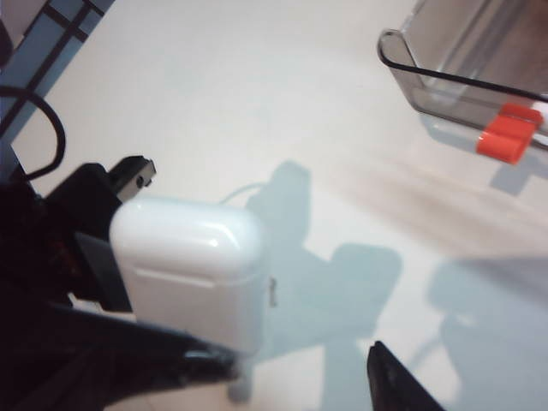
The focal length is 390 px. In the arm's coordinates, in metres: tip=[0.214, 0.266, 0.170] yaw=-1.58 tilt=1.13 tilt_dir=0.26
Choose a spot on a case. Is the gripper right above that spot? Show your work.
Case: pixel (193, 253)
Where the gripper would land: (397, 395)
Gap right in the image ≈ -0.004 m
Gap up in the image ≈ 0.022 m
Image right, in the arm's axes = (cos(yaw), sin(yaw)) = (cos(-1.58), sin(-1.58)) = (-0.009, -1.000)
Image up, in the arm's axes = (-sin(yaw), cos(yaw)) = (1.000, -0.009)
Move = gap right * image right + gap up * image up = -0.004 * (-0.009, -1.000) + 0.022 * (1.000, -0.009) = (0.022, 0.004) m
Target = tip + move = (0.214, 0.266) + (0.022, 0.004) = (0.236, 0.270) m
Length of the move = sqrt(0.022^2 + 0.004^2) = 0.022 m
Lined up (within 0.02 m)? 0.022 >= 0.02, so no
